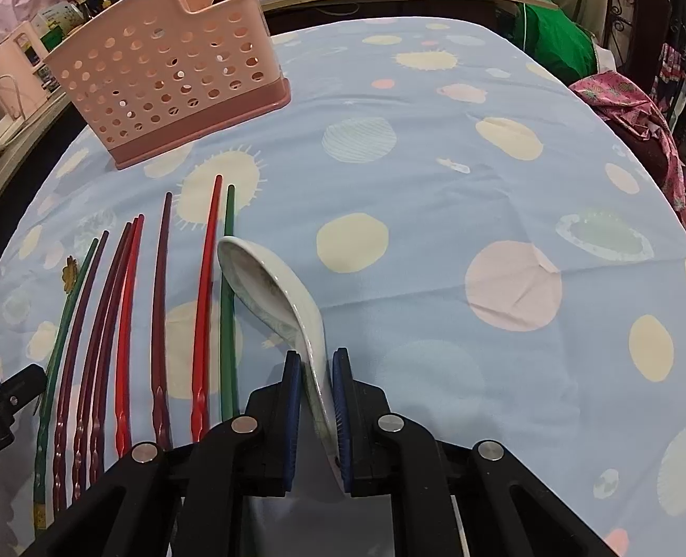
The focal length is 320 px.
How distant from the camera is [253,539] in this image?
0.09 metres

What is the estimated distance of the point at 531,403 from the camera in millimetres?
106

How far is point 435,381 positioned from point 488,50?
361mm

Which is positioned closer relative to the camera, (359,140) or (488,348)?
(488,348)

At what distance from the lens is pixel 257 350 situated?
13.6 centimetres

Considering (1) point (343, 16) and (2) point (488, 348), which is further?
(1) point (343, 16)

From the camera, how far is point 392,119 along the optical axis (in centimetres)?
20.5

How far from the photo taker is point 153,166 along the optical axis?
23.1 centimetres

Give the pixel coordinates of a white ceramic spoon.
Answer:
(274, 286)

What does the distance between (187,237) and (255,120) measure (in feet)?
0.38

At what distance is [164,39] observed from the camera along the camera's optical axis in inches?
6.41

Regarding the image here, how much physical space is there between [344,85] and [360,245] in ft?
0.57

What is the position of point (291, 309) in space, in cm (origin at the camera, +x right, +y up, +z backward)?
(-2.1, -1.3, -13.1)

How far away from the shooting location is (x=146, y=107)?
0.21 metres

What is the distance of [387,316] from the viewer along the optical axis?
0.14 meters

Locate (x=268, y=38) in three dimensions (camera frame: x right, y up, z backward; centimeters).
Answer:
(-5.4, 18.8, -19.8)

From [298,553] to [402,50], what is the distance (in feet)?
1.33

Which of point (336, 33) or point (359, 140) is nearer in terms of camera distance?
point (359, 140)
